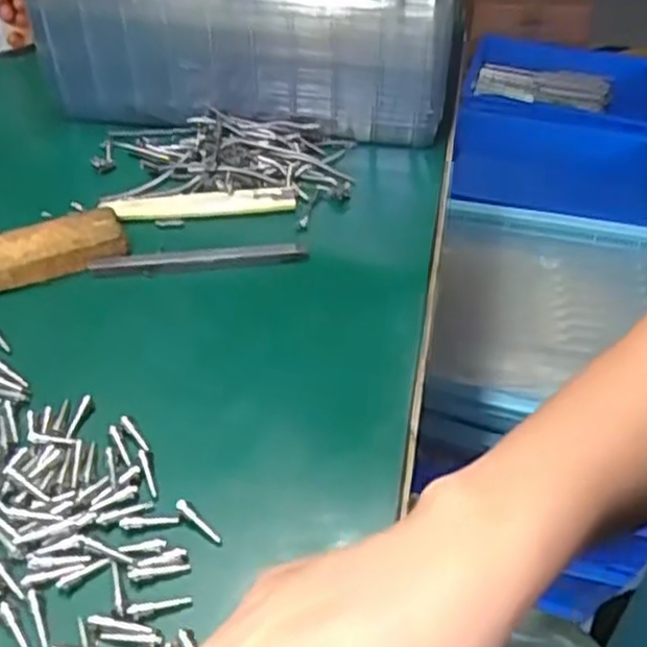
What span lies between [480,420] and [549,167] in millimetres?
884

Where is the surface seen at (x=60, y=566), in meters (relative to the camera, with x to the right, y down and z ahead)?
(-0.106, 0.098, 0.327)

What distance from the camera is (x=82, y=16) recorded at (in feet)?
1.613

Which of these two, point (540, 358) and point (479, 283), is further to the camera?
point (479, 283)

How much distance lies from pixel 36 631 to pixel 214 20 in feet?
1.144

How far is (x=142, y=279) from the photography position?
0.447 m

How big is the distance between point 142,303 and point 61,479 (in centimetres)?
11.8

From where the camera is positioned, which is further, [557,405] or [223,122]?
[223,122]

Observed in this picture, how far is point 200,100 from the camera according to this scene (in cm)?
53.1

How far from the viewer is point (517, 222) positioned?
0.941 meters

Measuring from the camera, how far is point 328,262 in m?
0.465

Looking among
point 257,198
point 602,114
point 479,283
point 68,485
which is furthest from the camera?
point 602,114

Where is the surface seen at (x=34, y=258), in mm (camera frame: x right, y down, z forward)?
(-159, -36, 436)

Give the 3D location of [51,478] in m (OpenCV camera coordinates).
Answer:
(-0.119, 0.068, 0.352)

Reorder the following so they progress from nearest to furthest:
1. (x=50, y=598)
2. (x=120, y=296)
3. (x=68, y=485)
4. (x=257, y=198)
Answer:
1. (x=50, y=598)
2. (x=68, y=485)
3. (x=120, y=296)
4. (x=257, y=198)

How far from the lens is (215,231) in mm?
484

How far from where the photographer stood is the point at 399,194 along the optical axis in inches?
21.11

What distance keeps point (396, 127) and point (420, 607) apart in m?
0.358

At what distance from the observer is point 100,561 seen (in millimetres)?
329

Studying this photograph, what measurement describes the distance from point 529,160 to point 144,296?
126.4 cm

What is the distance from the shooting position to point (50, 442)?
1.197 feet

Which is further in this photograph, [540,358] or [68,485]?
[540,358]

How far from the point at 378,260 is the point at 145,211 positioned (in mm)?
147
